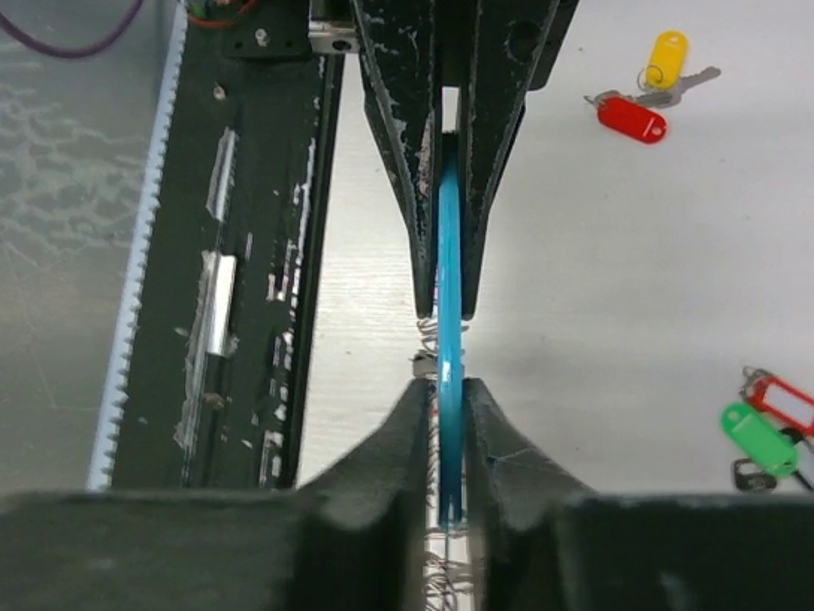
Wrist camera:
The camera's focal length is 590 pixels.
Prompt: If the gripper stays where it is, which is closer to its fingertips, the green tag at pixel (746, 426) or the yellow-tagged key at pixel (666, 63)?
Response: The green tag

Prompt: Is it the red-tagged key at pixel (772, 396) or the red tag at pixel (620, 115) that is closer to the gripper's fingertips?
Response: The red-tagged key

